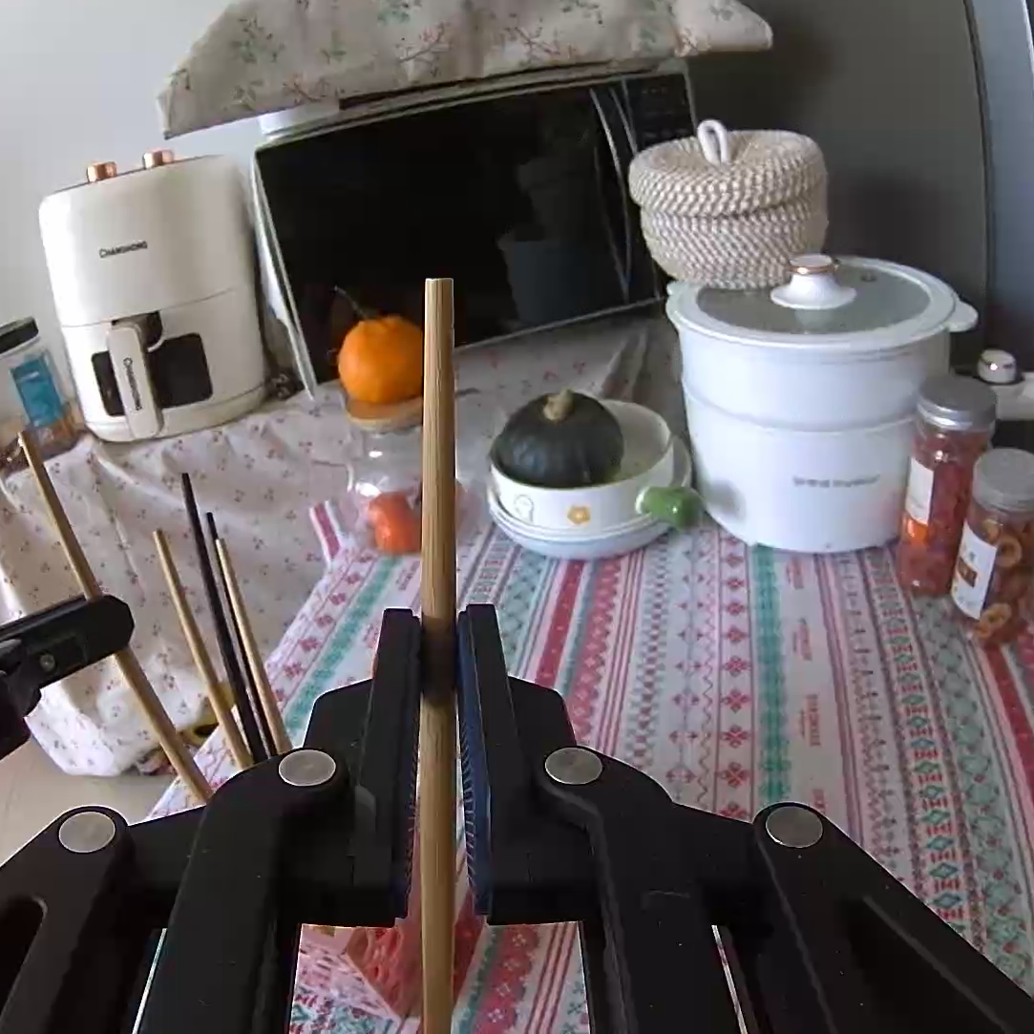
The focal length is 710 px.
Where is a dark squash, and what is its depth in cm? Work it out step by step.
Location: (565, 436)
Edges: (496, 439), (622, 439)
Apparent span = 622 - 496 = 126 px
Actual span: about 10.3 cm
Distance = focal length * actual span / apparent span = 710 * 10.3 / 126 = 58.0 cm
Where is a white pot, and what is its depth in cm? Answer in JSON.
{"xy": [804, 376], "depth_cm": 42.0}
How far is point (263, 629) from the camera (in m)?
0.819
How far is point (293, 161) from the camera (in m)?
0.614
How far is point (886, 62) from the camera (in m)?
0.550
